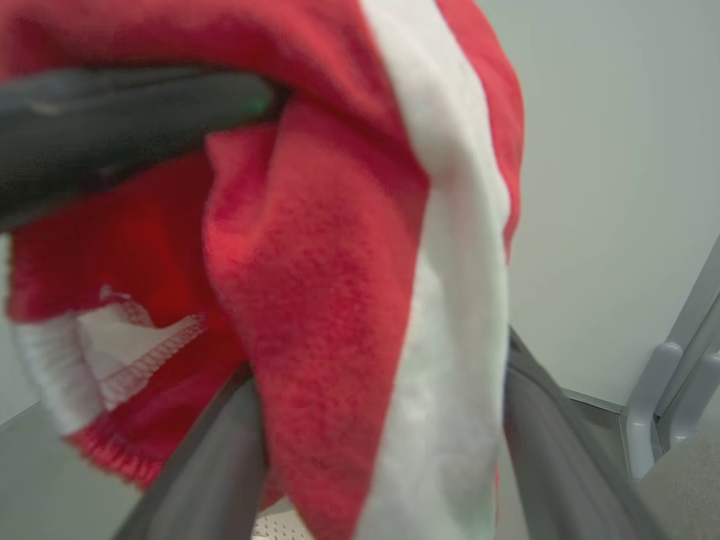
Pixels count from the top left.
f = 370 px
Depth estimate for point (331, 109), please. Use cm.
6.4
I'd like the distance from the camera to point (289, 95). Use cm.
6.6
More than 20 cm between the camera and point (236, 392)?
Nope
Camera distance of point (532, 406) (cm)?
7.0
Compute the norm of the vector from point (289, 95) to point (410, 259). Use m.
0.037
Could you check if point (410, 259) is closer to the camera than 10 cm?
Yep
